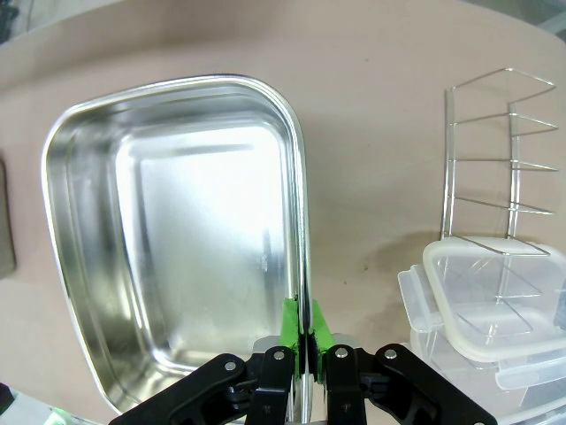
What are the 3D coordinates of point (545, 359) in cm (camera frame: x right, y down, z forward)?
(19.3, 10.1, 16.2)

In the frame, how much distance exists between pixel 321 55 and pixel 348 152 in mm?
102

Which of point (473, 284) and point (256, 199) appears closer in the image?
point (256, 199)

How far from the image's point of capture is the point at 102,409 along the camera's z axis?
0.38 meters

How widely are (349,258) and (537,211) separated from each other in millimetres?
241

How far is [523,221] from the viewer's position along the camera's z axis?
11.77 inches

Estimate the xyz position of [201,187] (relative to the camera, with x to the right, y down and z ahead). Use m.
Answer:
(-0.075, -0.031, 0.283)

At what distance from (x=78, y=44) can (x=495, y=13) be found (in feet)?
1.65

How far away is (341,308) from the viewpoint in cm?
32.7

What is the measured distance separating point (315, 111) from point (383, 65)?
86 mm

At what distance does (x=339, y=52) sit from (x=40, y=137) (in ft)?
1.21

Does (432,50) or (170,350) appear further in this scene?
(170,350)

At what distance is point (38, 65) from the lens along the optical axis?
0.968ft

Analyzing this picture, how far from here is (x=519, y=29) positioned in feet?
0.86

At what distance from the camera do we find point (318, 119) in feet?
0.97

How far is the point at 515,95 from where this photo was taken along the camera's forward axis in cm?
27.7

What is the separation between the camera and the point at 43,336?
359mm

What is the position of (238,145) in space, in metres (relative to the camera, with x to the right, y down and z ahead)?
(-0.040, -0.066, 0.273)

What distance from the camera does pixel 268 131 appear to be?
0.901 feet

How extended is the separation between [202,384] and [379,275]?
0.26 m
